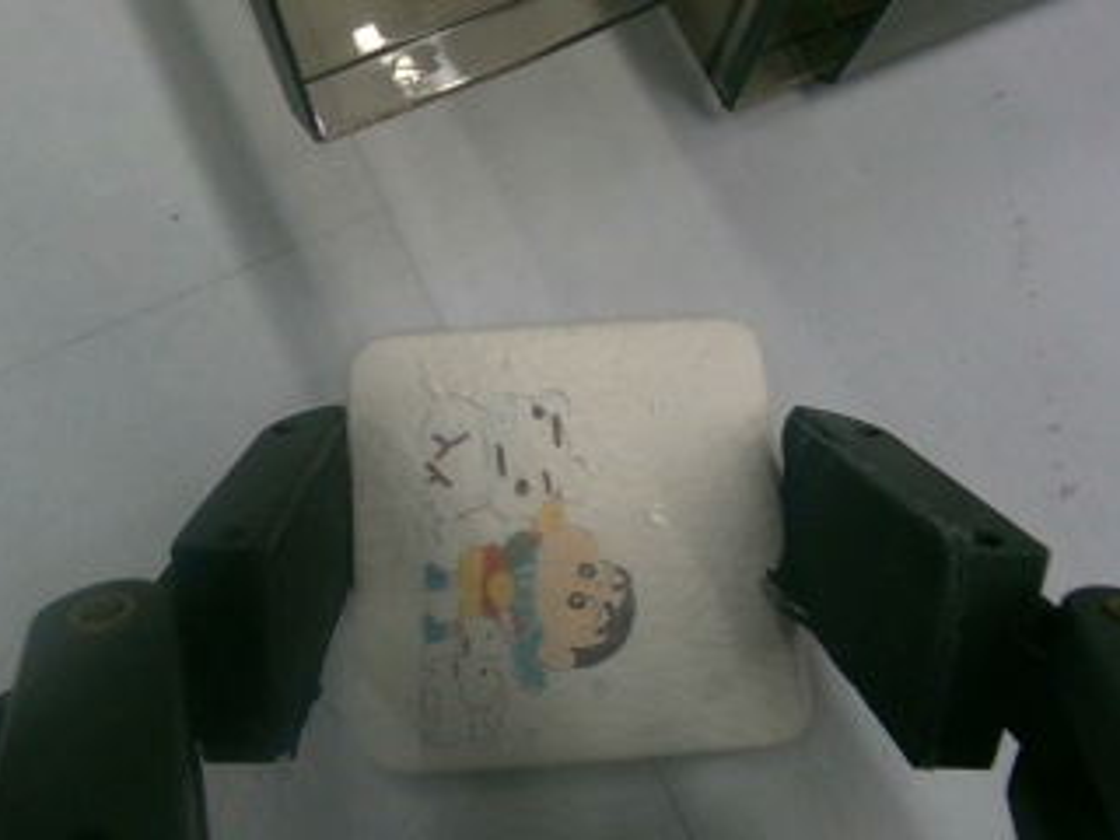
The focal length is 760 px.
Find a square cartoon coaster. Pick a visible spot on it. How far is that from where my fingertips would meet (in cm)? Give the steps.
Where the fingertips would meet: at (559, 463), depth ≈ 11.2 cm
Square cartoon coaster: at (565, 635), depth ≈ 8.5 cm
Ahead = object depth - fingertip depth = 8.5 - 11.2 = -2.7 cm
Right of the fingertips ≈ -0.1 cm
Down from the fingertips ≈ 1.8 cm
Distance = sqrt(ahead^2 + right^2 + down^2) = sqrt((-2.7)^2 + (-0.1)^2 + 1.8^2) = 3.2 cm
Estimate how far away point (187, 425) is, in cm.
11.2
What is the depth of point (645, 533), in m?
0.088
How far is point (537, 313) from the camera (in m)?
0.115
